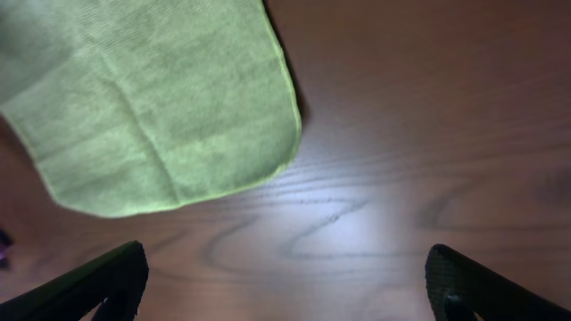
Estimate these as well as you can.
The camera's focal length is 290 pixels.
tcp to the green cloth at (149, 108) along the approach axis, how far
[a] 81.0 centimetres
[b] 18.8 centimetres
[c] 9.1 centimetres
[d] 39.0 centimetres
[b] 18.8 centimetres
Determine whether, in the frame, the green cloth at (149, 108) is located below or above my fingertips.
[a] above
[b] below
[a] above
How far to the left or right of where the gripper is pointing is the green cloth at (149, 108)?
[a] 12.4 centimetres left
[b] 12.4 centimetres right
[a] 12.4 centimetres left
